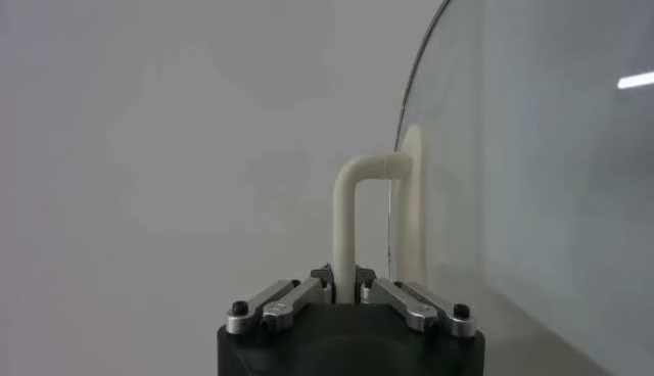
Question: Guess how far the point at (x=230, y=35) is from the lens.
Answer: 56.5 centimetres

Question: Along the viewing direction, how far away is the point at (x=182, y=115)?
Answer: 57.3 centimetres

Question: From where this photo was taken, how far away is the point at (x=64, y=173)?
Answer: 57.3 centimetres

Question: What distance separates the point at (x=115, y=101) from the camera?
Answer: 56.8 centimetres

Question: distance the point at (x=115, y=101) and the point at (x=182, y=115)
Answer: 11.5 centimetres

